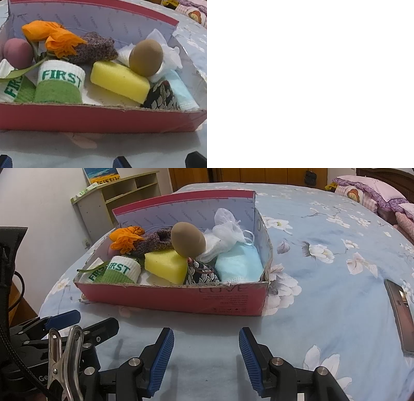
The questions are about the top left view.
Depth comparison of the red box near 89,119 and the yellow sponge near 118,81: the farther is the yellow sponge.
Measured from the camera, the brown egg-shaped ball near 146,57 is 0.18 meters away.
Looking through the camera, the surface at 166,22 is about 0.25 meters away.
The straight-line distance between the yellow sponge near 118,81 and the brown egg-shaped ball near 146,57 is 0.04 meters.
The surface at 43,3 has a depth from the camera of 0.20 meters.
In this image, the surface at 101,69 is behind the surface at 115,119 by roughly 0.04 meters.
